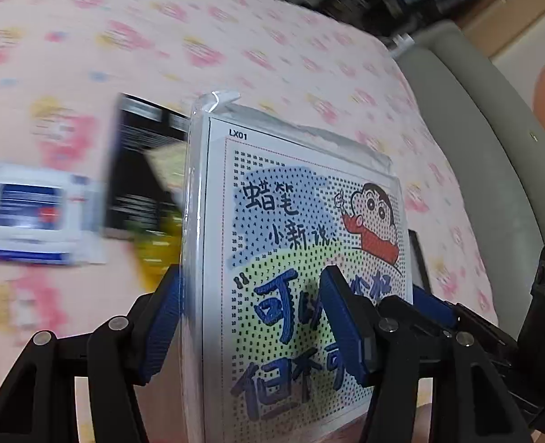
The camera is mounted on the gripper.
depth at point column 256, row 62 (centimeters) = 53
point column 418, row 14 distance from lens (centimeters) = 138
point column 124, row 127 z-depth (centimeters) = 27
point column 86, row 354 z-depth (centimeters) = 6
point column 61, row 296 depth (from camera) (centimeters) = 18
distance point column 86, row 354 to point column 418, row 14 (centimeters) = 232
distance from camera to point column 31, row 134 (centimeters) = 20
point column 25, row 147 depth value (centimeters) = 19
